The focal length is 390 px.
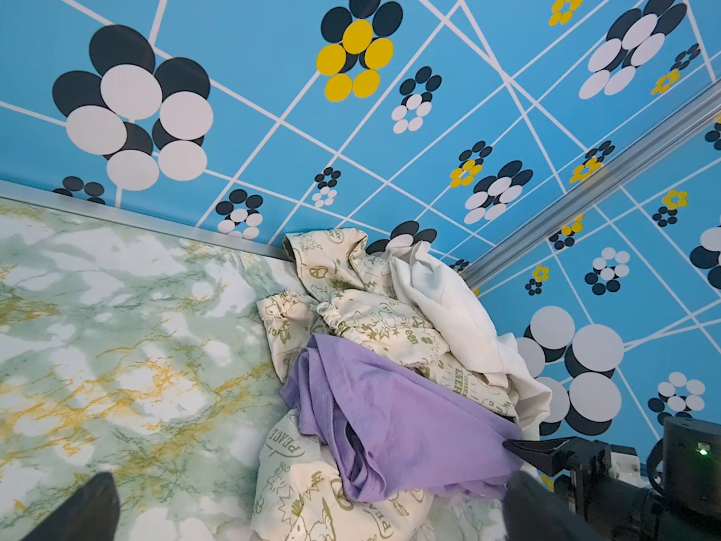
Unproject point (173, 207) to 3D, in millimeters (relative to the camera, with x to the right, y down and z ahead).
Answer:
(-248, -79, 491)

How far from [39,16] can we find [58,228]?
0.176 m

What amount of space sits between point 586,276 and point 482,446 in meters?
0.480

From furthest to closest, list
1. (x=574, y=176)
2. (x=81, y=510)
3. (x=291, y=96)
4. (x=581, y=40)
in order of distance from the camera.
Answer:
(x=574, y=176), (x=581, y=40), (x=291, y=96), (x=81, y=510)

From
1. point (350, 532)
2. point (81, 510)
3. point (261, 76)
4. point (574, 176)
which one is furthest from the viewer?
point (574, 176)

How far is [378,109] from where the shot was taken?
1.642ft

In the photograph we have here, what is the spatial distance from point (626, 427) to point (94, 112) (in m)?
0.892

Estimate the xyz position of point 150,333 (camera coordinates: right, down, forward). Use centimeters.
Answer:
(-21.4, 6.0, 37.6)

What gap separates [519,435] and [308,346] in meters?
0.264

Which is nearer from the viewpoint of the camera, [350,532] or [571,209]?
[350,532]

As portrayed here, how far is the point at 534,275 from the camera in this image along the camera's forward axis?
2.858ft

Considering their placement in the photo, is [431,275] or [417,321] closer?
[417,321]

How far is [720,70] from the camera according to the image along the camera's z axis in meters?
0.679

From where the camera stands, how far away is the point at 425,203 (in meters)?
0.689

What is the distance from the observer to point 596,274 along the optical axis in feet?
2.623

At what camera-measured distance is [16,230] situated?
33.0 cm

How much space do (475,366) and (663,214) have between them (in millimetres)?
433

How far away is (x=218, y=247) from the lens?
1.693 ft

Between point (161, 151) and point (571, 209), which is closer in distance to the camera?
point (161, 151)

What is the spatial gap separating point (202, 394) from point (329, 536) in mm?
169

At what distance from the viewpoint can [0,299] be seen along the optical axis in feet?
0.964

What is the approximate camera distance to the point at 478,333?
61.8 cm

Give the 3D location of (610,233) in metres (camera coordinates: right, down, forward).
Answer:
(0.447, -0.064, 0.793)
